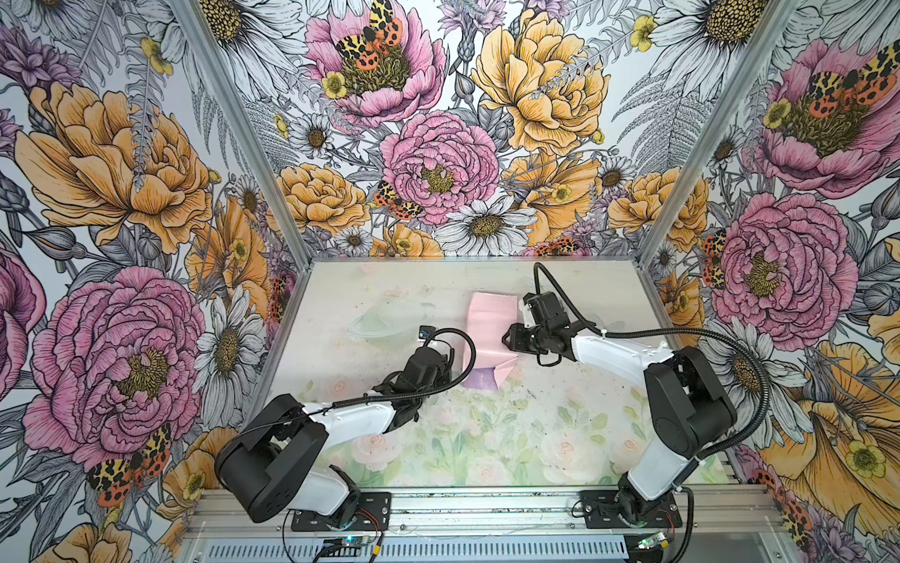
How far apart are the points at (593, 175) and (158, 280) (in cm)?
108.2
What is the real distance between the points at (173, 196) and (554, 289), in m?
0.776
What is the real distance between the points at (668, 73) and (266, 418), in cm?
108.6
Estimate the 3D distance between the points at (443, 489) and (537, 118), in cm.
93.8
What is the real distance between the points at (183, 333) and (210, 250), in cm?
19.9
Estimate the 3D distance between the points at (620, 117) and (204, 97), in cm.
99.9
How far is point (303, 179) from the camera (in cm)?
105.1
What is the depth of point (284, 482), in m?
0.431
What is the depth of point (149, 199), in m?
0.650
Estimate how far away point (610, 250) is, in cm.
127.8
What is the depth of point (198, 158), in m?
0.775
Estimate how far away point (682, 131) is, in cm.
95.2
